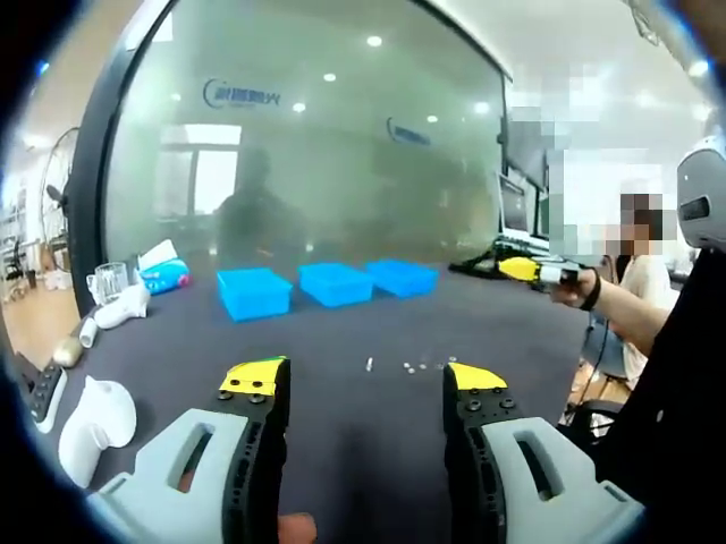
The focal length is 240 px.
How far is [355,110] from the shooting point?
27.50 inches

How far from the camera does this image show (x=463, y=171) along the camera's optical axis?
1078mm

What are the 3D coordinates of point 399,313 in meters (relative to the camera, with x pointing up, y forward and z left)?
(-0.095, 0.452, -0.058)

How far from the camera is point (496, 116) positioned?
1.20 metres

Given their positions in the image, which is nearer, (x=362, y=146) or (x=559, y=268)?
(x=559, y=268)

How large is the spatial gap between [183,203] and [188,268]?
0.17m

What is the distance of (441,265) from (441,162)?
0.46 metres

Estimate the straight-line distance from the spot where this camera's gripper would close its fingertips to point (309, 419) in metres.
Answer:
0.12

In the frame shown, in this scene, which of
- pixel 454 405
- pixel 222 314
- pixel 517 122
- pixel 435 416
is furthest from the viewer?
pixel 517 122

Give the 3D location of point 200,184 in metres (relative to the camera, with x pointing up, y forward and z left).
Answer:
(0.210, 0.493, 0.446)

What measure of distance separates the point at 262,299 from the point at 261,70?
26.13 inches

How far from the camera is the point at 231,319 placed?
1.166 feet

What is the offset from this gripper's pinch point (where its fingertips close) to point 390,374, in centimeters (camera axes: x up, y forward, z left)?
(-8.0, 13.6, -2.7)

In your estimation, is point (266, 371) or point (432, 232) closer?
point (266, 371)

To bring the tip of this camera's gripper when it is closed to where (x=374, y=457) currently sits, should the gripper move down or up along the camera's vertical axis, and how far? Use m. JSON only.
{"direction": "down", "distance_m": 0.102}

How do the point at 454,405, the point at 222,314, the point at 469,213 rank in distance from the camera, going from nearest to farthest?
1. the point at 454,405
2. the point at 222,314
3. the point at 469,213

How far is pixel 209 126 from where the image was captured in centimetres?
46.1

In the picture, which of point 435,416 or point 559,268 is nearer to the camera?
point 435,416

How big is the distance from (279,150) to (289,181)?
0.332 ft

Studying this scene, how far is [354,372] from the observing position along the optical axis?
0.26m

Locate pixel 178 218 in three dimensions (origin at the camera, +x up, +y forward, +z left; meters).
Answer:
(0.120, 0.476, 0.502)

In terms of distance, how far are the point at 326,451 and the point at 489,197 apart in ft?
4.76

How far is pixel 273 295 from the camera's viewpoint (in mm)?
384

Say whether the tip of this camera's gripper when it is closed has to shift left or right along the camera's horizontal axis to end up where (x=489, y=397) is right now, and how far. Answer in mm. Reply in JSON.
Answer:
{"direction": "right", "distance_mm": 49}

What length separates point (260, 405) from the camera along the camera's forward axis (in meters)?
0.07

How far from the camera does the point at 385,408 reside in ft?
0.67

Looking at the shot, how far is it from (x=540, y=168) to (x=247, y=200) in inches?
52.46
